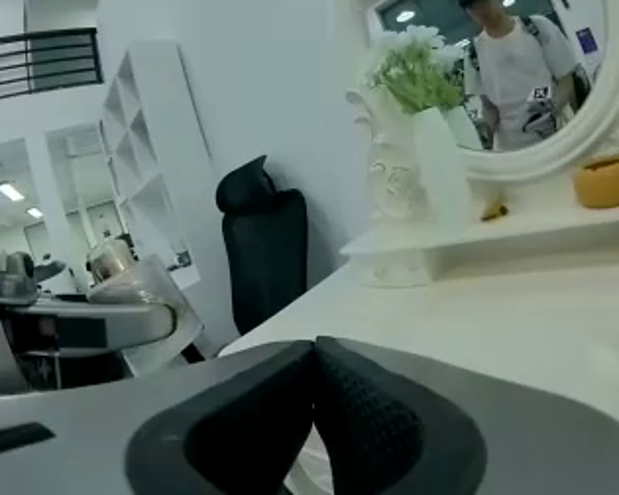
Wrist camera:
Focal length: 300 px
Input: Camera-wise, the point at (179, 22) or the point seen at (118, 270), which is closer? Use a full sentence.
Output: The nearer to the camera, of the point at (179, 22) and the point seen at (118, 270), is the point seen at (118, 270).
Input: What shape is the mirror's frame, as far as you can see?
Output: rounded
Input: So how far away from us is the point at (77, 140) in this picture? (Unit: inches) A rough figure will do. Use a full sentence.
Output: Seen from the camera, the point at (77, 140) lies at a depth of 117 in.
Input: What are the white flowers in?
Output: a tall white vase
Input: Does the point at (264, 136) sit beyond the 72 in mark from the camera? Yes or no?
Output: no
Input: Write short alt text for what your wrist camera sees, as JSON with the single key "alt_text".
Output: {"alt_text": "A gripper in front of a white vanity table in a bright room, with a black high-backed chair and a mirror reflecting a person"}
